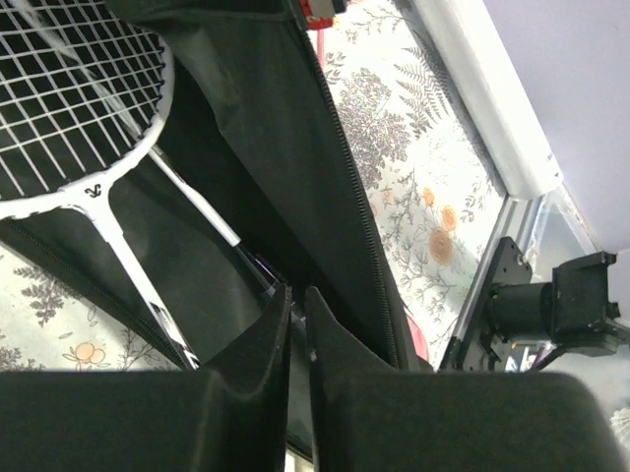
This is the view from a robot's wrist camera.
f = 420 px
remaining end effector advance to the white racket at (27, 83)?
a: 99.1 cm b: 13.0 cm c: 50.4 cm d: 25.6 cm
b: 13.0 cm

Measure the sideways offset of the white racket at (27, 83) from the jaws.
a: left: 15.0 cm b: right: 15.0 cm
a: left: 15.0 cm

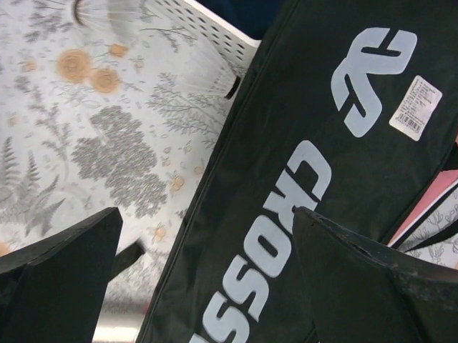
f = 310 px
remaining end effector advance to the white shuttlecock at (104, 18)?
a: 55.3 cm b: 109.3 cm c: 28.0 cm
c: 28.0 cm

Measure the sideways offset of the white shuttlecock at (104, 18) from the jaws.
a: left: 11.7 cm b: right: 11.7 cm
a: left: 11.7 cm

